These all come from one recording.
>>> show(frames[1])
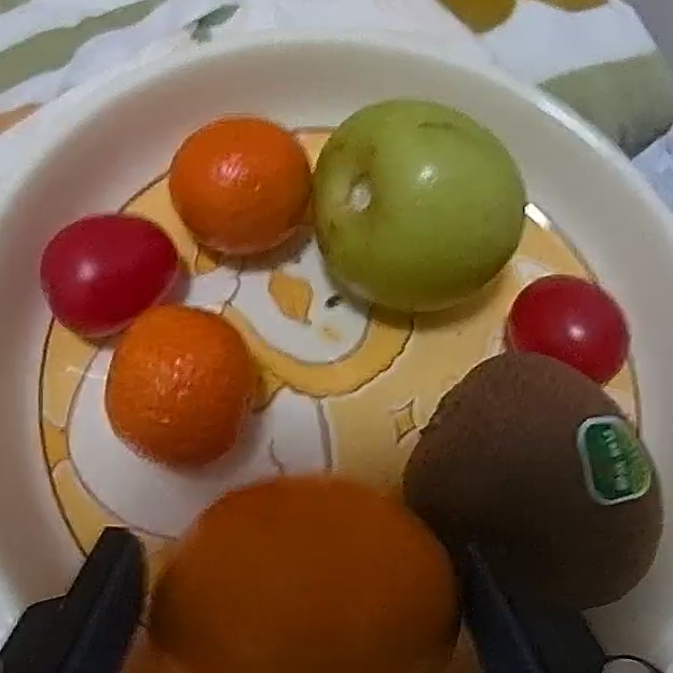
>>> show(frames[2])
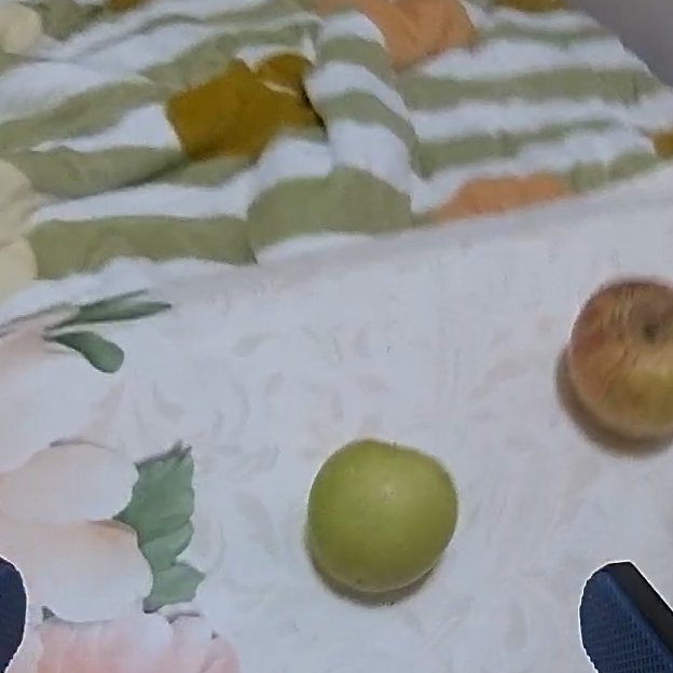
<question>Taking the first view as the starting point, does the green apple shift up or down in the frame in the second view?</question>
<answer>down</answer>
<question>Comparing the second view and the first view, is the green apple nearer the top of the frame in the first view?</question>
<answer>yes</answer>
